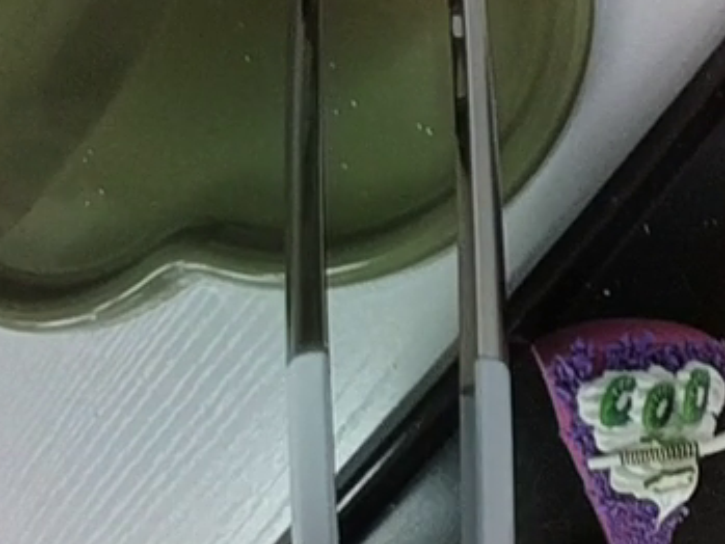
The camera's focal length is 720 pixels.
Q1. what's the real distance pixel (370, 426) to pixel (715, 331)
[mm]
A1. Roughly 104 mm

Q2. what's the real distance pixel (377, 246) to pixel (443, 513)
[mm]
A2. Roughly 81 mm

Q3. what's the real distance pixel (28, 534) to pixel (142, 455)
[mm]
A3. Roughly 63 mm

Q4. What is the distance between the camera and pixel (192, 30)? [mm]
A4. Roughly 207 mm

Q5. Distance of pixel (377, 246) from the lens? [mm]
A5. Roughly 192 mm

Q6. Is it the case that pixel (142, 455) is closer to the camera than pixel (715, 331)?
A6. No

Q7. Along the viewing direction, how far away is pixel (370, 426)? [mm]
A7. Roughly 205 mm

